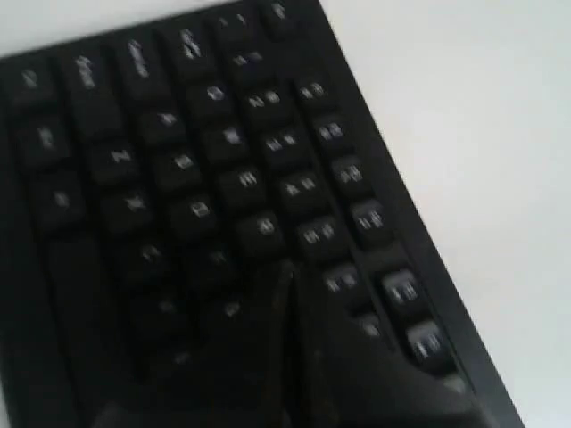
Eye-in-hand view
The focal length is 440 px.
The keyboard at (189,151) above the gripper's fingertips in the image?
Yes.
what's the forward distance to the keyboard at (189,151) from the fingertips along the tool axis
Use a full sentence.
Projected onto the approach axis, the distance from the fingertips to the keyboard comes to 0.049 meters.
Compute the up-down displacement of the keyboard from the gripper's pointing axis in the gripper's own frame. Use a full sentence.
Viewed through the wrist-mounted camera, the keyboard is displaced vertically from the gripper's boresight by 0.034 meters up.
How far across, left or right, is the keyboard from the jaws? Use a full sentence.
With respect to the gripper tips, the lateral displacement of the keyboard is 0.034 meters left.
